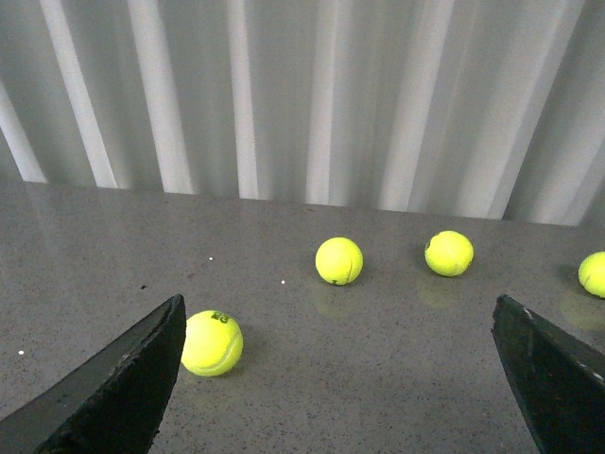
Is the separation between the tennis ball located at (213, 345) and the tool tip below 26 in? Yes
